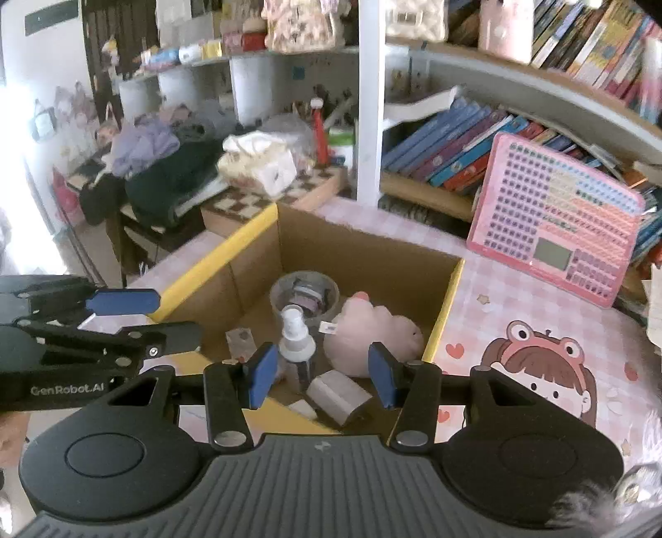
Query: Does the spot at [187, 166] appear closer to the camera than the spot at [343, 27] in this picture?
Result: no
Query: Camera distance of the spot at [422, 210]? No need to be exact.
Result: 610 millimetres
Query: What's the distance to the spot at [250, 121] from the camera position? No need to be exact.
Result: 776 millimetres
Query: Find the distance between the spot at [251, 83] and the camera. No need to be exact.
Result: 715 millimetres
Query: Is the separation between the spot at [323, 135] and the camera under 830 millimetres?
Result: yes
